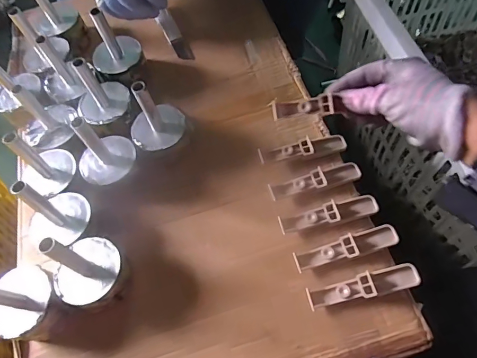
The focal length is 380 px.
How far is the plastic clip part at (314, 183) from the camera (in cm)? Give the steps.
Edges: (269, 190), (359, 169)
Actual span ≈ 9.8 cm
Span in the image = sqrt((359 - 269)^2 + (190 - 169)^2) = 92 px
Depth = focal length * actual span / span in the image = 380 * 9.8 / 92 = 40.5 cm
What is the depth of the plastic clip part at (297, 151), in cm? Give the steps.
Edges: (258, 153), (346, 142)
Actual span ≈ 9.9 cm
Span in the image = sqrt((346 - 258)^2 + (153 - 142)^2) = 89 px
Depth = focal length * actual span / span in the image = 380 * 9.9 / 89 = 42.3 cm
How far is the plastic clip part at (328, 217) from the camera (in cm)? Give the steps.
Edges: (279, 223), (378, 203)
Actual span ≈ 10.1 cm
Span in the image = sqrt((378 - 279)^2 + (223 - 203)^2) = 101 px
Depth = focal length * actual span / span in the image = 380 * 10.1 / 101 = 38.0 cm
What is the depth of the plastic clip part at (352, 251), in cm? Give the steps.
Edges: (294, 261), (396, 233)
Actual span ≈ 10.1 cm
Span in the image = sqrt((396 - 294)^2 + (261 - 233)^2) = 106 px
Depth = focal length * actual span / span in the image = 380 * 10.1 / 106 = 36.2 cm
